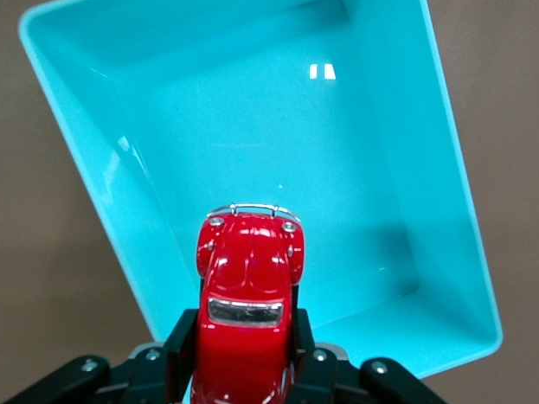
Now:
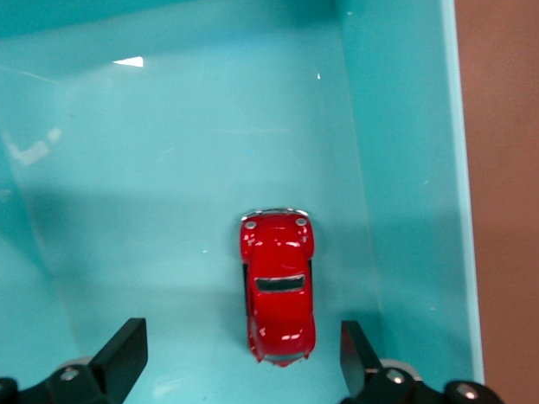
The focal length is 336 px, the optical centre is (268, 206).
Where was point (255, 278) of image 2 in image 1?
moved
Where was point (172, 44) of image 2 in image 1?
[245, 55]
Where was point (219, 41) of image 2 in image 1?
[275, 49]
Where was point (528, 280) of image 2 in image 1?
[505, 185]
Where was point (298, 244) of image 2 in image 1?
moved
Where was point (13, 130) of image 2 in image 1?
[146, 125]
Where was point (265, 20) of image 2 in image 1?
[303, 31]
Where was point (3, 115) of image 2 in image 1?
[140, 116]
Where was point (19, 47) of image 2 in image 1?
[148, 70]
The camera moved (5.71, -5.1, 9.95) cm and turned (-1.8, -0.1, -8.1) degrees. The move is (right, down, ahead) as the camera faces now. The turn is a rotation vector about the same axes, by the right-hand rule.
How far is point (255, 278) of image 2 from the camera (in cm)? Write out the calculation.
Match in image 1: it moved, so can't triangulate
Depth: about 18.8 cm
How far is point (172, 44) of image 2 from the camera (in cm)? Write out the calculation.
Match in image 1: (245, 55)
Lens distortion: small
With the camera's turn undone = (245, 55) rotated by (1.8, 0.1, 8.1) degrees = (268, 40)
Shift in x = 268 - 172 = 96 px
Pixels from centre = 268 - 268 = 0 px
Depth = (focal length * move right - pixels from centre * move ahead) / shift = (336 * 5.71 - 0 * 9.95) / 96 = (1918.56 - 0) / 96 = 1918.56 / 96 = 20.0 cm
